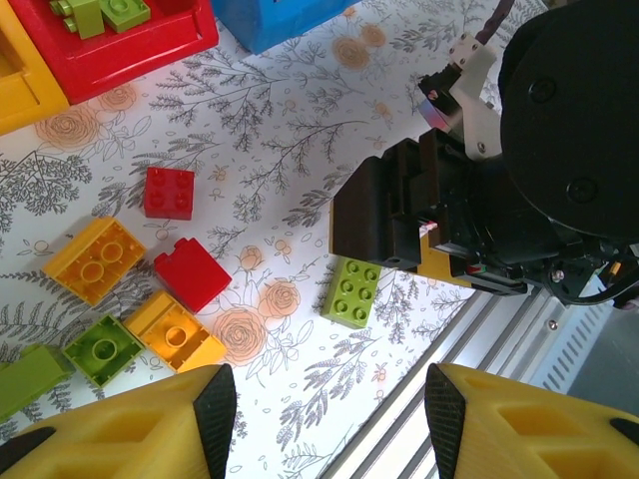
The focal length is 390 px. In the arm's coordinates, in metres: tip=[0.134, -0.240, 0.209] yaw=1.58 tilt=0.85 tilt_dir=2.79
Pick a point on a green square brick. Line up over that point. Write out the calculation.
Green square brick: at (103, 349)
Going straight down, the gripper lands at: (225, 376)
Offset right in the picture ≈ -0.076 m
Offset up in the picture ≈ 0.016 m
Picture right, in the arm's axes = (cos(yaw), sin(yaw)) = (cos(1.58), sin(1.58)) = (-0.009, 1.000)
Picture up, in the arm's axes = (-sin(yaw), cos(yaw)) = (-1.000, -0.009)
Move = offset right × picture right + offset up × picture up = -0.076 × (-0.009, 1.000) + 0.016 × (-1.000, -0.009) = (-0.015, -0.076) m
New position = tip + move = (0.134, -0.240) + (-0.015, -0.076) = (0.119, -0.316) m
Length of the move = √((-0.015)² + (-0.076)²) = 0.077 m
Lined up before the move (within 0.02 m)? 0.077 ≥ 0.02, so no
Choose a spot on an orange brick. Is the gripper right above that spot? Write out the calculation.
Orange brick: at (175, 331)
Going straight down, the gripper lands at: (225, 376)
Offset right in the picture ≈ -0.036 m
Offset up in the picture ≈ 0.027 m
Picture right, in the arm's axes = (cos(yaw), sin(yaw)) = (cos(1.58), sin(1.58)) = (-0.009, 1.000)
Picture up, in the arm's axes = (-sin(yaw), cos(yaw)) = (-1.000, -0.009)
Move = offset right × picture right + offset up × picture up = -0.036 × (-0.009, 1.000) + 0.027 × (-1.000, -0.009) = (-0.027, -0.036) m
New position = tip + move = (0.134, -0.240) + (-0.027, -0.036) = (0.107, -0.276) m
Length of the move = √((-0.027)² + (-0.036)²) = 0.045 m
Lined up (within 0.02 m)? 0.045 ≥ 0.02, so no
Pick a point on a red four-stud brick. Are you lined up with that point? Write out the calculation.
Red four-stud brick: at (168, 192)
Going straight down, the gripper lands at: (225, 376)
Offset right in the picture ≈ -0.051 m
Offset up in the picture ≈ 0.121 m
Picture right, in the arm's axes = (cos(yaw), sin(yaw)) = (cos(1.58), sin(1.58)) = (-0.009, 1.000)
Picture up, in the arm's axes = (-sin(yaw), cos(yaw)) = (-1.000, -0.009)
Move = offset right × picture right + offset up × picture up = -0.051 × (-0.009, 1.000) + 0.121 × (-1.000, -0.009) = (-0.121, -0.052) m
New position = tip + move = (0.134, -0.240) + (-0.121, -0.052) = (0.013, -0.292) m
Length of the move = √((-0.121)² + (-0.052)²) = 0.132 m
Lined up (within 0.02 m)? 0.132 ≥ 0.02, so no
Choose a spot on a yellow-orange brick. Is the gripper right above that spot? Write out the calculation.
Yellow-orange brick: at (94, 259)
Going straight down, the gripper lands at: (225, 376)
Offset right in the picture ≈ -0.087 m
Offset up in the picture ≈ 0.068 m
Picture right, in the arm's axes = (cos(yaw), sin(yaw)) = (cos(1.58), sin(1.58)) = (-0.009, 1.000)
Picture up, in the arm's axes = (-sin(yaw), cos(yaw)) = (-1.000, -0.009)
Move = offset right × picture right + offset up × picture up = -0.087 × (-0.009, 1.000) + 0.068 × (-1.000, -0.009) = (-0.067, -0.088) m
New position = tip + move = (0.134, -0.240) + (-0.067, -0.088) = (0.067, -0.328) m
Length of the move = √((-0.067)² + (-0.088)²) = 0.111 m
Lined up (within 0.02 m)? 0.111 ≥ 0.02, so no
